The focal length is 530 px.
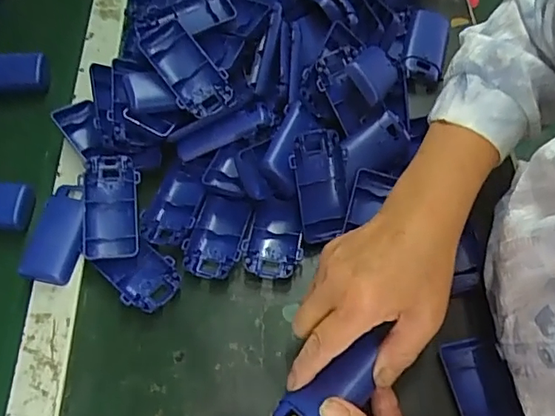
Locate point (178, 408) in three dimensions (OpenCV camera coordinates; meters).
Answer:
(-0.075, 0.153, 0.406)

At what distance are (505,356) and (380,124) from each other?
0.213 meters

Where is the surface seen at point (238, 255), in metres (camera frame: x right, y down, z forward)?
(-0.032, 0.039, 0.446)

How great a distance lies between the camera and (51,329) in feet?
1.410

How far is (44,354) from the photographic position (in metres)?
0.421

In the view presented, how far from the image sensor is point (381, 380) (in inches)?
13.94

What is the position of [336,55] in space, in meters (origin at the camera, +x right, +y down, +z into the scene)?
(0.052, -0.135, 0.476)

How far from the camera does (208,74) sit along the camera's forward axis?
0.470 meters

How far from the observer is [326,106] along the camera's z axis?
18.73 inches

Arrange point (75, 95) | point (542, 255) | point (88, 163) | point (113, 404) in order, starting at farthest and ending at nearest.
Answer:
point (75, 95)
point (88, 163)
point (113, 404)
point (542, 255)

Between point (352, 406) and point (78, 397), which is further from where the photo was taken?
point (78, 397)

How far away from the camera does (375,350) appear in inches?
13.96

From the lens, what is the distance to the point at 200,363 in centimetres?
42.2

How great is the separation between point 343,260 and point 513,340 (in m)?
0.119

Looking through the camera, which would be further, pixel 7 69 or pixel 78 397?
pixel 7 69

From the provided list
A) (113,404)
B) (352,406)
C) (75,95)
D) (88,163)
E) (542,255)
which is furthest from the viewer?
(75,95)

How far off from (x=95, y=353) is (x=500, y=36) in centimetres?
38.6

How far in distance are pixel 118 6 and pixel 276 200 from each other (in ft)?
0.942

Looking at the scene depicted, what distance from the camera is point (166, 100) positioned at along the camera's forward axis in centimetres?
46.6

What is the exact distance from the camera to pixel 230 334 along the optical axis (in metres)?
0.433

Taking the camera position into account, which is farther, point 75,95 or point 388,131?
point 75,95

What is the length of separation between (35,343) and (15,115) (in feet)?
0.821
